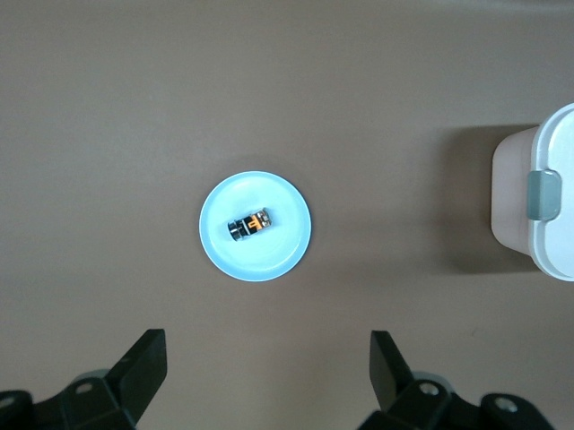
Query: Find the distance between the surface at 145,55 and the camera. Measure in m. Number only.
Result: 0.564
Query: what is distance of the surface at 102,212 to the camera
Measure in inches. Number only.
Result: 23.2
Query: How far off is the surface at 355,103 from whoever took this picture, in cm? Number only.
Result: 58.0
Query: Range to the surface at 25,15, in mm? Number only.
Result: 553
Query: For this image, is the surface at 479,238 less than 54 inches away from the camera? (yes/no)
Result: Yes.
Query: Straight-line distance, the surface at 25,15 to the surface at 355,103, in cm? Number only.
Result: 54.8
